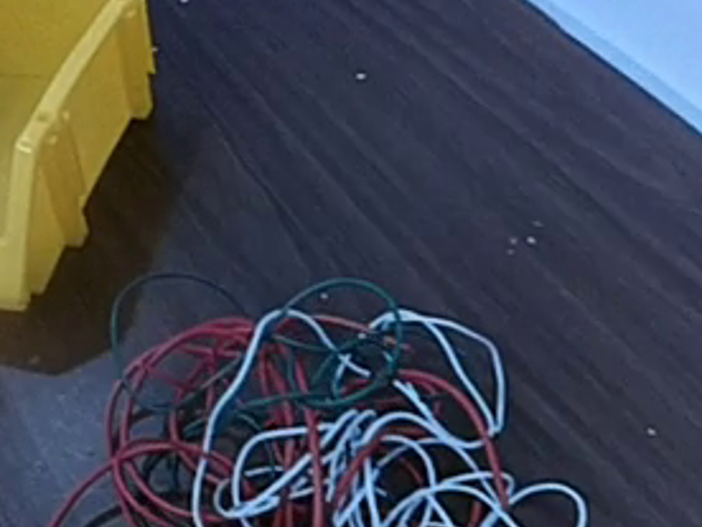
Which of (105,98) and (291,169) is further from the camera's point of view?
(291,169)

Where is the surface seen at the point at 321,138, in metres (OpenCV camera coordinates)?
(-0.016, -0.064, 0.441)

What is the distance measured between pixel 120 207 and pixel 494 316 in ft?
0.608

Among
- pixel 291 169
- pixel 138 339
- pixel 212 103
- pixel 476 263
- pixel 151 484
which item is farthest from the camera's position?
pixel 212 103

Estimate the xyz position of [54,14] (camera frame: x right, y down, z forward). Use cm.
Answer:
(-16.0, -13.5, 43.4)

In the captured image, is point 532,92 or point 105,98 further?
point 532,92

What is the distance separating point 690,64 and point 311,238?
0.254 meters

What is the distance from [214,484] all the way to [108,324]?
0.109 metres

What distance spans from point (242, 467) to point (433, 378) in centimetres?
9.3

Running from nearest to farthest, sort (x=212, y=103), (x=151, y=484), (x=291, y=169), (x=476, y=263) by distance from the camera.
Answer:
(x=151, y=484) < (x=476, y=263) < (x=291, y=169) < (x=212, y=103)

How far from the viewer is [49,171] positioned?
0.342 m

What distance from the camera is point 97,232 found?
39.9 cm

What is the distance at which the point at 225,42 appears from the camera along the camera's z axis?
0.497 meters

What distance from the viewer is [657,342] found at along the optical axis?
0.362m

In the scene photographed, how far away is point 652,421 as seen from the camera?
0.336 meters

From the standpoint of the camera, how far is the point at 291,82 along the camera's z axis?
1.548 ft

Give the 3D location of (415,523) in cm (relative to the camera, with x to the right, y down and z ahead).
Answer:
(2.1, 8.8, 28.5)

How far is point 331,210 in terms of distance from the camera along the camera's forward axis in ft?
1.341

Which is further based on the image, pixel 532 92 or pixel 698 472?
pixel 532 92

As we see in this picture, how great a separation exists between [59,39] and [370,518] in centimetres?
31.6

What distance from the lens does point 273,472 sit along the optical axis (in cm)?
27.9

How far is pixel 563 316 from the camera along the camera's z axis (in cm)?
37.0

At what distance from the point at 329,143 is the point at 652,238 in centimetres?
16.8
